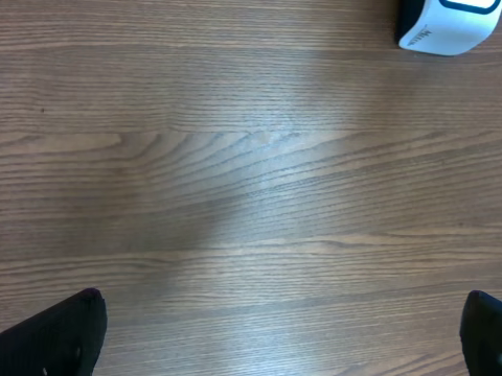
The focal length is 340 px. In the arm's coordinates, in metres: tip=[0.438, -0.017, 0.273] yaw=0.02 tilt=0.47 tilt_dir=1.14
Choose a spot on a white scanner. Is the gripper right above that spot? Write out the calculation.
White scanner: pixel (443, 26)
Where the gripper would land: (223, 209)
Offset right in the picture ≈ 0.220 m
Offset up in the picture ≈ 0.193 m
Picture right, in the arm's axes = (cos(yaw), sin(yaw)) = (cos(0.02), sin(0.02)) = (1.000, 0.020)
Picture up, in the arm's axes = (-sin(yaw), cos(yaw)) = (-0.020, 1.000)
Move = offset right × picture right + offset up × picture up = 0.220 × (1.000, 0.020) + 0.193 × (-0.020, 1.000) = (0.216, 0.197) m
Target = tip + move = (0.438, -0.017) + (0.216, 0.197) = (0.654, 0.180) m
Length of the move = √(0.216² + 0.197²) = 0.292 m
Lined up (within 0.02 m)? 0.292 ≥ 0.02, so no
